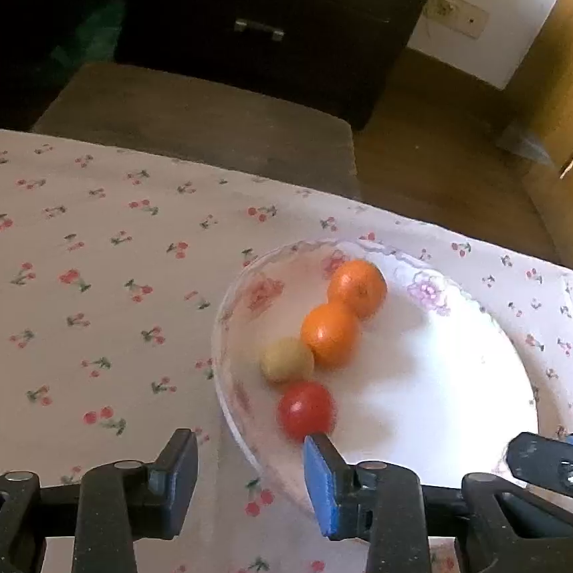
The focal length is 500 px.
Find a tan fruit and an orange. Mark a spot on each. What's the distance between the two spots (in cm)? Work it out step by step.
Tan fruit: pixel (287, 360), depth ≈ 24.3 cm
Orange: pixel (331, 326), depth ≈ 25.1 cm
Gap in the image plane ≈ 2.8 cm
Depth gap = 25.1 − 24.3 = 0.8 cm
Distance = √(gap in the image plane² + depth gap²) = √(2.8² + 0.8²) = 2.9 cm
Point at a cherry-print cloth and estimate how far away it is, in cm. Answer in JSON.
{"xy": [16, 308], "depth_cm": 24.7}
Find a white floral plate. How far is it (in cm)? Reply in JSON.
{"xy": [432, 396], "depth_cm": 27.8}
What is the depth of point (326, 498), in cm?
10.8
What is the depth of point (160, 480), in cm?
10.8
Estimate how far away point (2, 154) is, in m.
0.318
